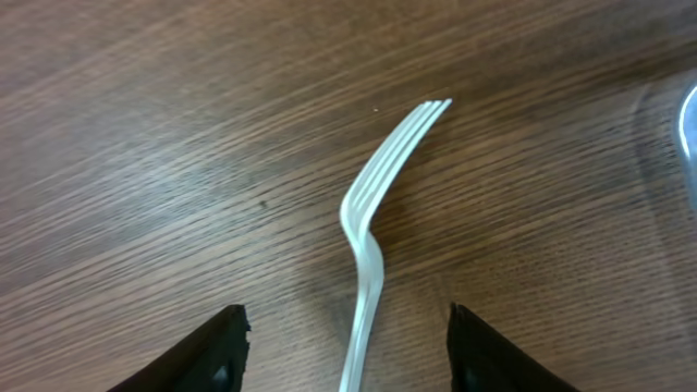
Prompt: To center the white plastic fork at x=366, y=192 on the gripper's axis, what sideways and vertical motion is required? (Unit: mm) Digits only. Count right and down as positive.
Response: (7, -21)

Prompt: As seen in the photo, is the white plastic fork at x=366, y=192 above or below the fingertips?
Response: above

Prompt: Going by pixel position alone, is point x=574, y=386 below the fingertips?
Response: yes

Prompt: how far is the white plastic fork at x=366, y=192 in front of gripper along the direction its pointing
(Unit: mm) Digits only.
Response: 36

